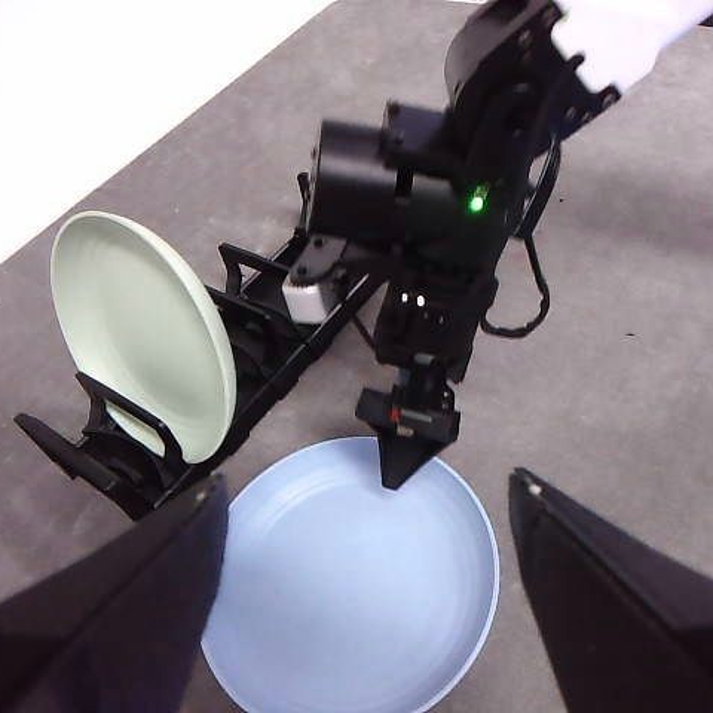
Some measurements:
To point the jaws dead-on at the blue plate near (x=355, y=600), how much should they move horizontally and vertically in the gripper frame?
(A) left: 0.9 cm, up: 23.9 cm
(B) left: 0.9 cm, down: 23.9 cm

B

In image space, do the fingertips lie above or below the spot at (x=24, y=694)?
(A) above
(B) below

A

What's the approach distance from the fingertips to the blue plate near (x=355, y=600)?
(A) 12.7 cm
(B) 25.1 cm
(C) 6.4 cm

B

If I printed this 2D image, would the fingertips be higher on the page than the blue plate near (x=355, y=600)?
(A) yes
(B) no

A

